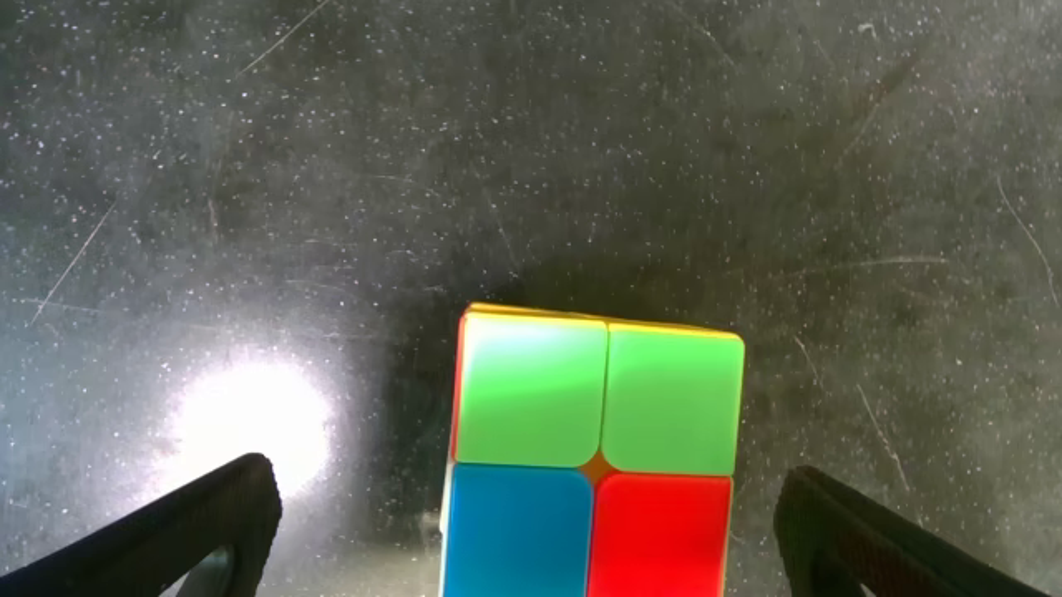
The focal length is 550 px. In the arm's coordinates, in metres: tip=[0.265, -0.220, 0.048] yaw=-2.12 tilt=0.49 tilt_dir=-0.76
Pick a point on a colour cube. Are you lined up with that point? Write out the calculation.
Colour cube: at (599, 440)
Going straight down, the gripper lands at: (529, 470)
Gap right in the image ~ 0.011 m
Gap up in the image ~ 0.008 m
Image right, in the arm's axes = (cos(yaw), sin(yaw)) = (cos(-2.12), sin(-2.12)) = (-0.522, -0.853)
Image up, in the arm's axes = (-sin(yaw), cos(yaw)) = (0.853, -0.522)
Move = gap right * image right + gap up * image up = 0.011 * (-0.522, -0.853) + 0.008 * (0.853, -0.522) = (0.001, -0.014) m
Target = tip + move = (0.265, -0.220) + (0.001, -0.014) = (0.266, -0.234) m
Length of the move = sqrt(0.001**2 + (-0.014)**2) = 0.014 m
Lined up (within 0.02 m)? 0.014 < 0.02, so yes
